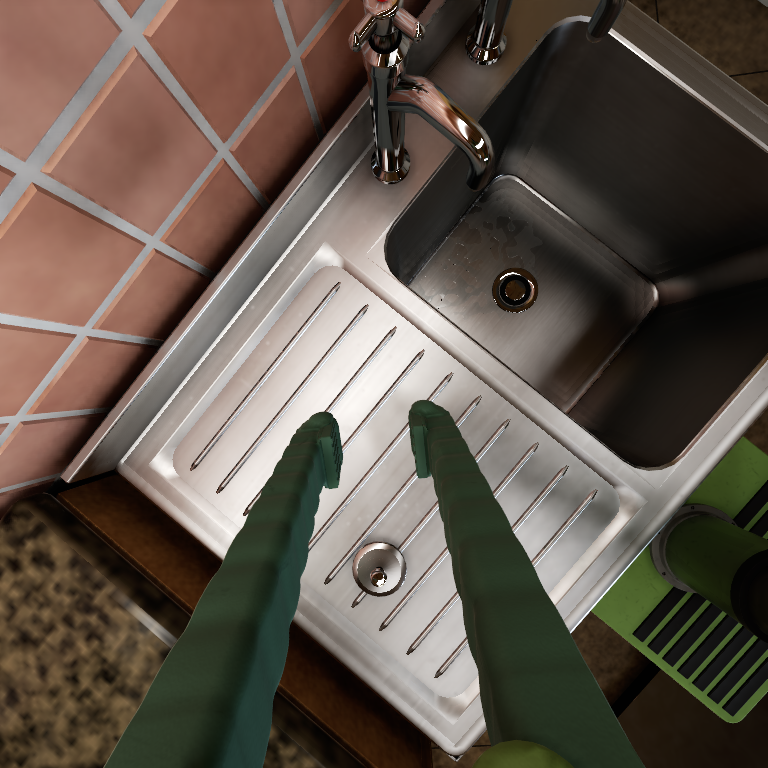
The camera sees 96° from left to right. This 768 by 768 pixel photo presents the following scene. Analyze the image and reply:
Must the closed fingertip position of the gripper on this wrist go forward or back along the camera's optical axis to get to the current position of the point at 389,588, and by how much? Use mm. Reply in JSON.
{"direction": "forward", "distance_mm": 189}

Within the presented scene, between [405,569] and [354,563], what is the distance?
0.208 ft

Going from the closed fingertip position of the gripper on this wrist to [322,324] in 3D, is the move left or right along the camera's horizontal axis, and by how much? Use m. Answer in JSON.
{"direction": "left", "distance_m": 0.072}

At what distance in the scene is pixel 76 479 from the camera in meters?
0.385

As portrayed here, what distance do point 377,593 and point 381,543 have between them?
0.062 metres

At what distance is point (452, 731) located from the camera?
42.1 cm

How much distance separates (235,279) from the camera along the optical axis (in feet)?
1.241

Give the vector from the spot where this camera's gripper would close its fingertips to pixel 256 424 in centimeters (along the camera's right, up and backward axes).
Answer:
(-15.7, -1.6, -20.4)

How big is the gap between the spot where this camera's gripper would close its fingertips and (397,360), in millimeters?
207

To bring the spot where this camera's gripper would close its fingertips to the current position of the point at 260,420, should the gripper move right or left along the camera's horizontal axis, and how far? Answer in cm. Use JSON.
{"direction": "left", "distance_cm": 15.1}

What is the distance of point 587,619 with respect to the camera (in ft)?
4.209

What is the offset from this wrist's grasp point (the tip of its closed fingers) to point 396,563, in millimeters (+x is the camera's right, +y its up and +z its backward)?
(21, -184, -188)

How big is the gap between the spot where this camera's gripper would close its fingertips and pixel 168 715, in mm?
175

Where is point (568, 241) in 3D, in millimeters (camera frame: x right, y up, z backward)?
(369, 285, -683)

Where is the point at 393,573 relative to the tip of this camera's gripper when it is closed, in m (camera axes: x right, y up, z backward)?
(0.017, -0.196, -0.188)

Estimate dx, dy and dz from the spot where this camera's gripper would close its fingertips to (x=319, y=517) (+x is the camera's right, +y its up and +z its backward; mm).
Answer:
(-76, -133, -202)

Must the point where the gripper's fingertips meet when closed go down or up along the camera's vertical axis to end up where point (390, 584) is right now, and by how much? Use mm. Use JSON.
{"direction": "down", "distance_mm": 210}

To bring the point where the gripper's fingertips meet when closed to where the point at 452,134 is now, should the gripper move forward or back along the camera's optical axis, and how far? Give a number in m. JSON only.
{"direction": "forward", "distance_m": 0.054}

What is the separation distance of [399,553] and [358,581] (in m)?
0.062

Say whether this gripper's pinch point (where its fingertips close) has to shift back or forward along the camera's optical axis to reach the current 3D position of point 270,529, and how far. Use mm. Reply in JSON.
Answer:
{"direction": "back", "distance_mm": 118}
